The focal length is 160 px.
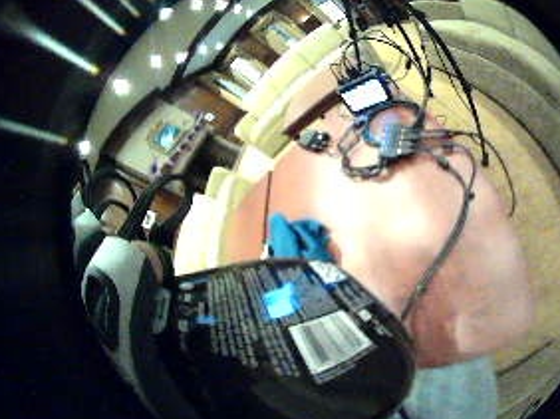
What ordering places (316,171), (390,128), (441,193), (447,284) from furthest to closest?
1. (316,171)
2. (390,128)
3. (441,193)
4. (447,284)

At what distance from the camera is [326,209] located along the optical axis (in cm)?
35.5

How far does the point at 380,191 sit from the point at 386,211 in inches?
1.72

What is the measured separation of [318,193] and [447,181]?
0.946ft

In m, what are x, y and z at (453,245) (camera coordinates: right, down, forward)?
(0.236, 0.055, 0.131)

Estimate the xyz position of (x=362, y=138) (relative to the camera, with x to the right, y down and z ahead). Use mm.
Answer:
(193, -180, 339)

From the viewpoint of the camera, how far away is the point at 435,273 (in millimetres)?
141

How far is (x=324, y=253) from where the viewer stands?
30.1 cm

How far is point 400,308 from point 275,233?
30.2cm

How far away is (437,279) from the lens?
13.6 cm

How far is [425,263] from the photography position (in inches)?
6.25

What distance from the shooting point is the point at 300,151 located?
1.768ft

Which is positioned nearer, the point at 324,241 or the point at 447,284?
the point at 447,284

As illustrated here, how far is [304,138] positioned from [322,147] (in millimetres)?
96

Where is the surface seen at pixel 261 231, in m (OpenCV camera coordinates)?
(-0.067, 0.074, 0.566)

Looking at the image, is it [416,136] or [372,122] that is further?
[372,122]

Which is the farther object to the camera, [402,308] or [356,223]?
[356,223]

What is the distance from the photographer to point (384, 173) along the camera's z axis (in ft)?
0.87

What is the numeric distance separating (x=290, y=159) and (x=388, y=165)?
0.37 meters

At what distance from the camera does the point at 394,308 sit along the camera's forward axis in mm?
174

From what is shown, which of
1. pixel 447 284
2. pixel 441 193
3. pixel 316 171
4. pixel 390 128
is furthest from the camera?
pixel 316 171

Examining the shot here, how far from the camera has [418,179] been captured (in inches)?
8.15

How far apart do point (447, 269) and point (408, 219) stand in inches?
4.16
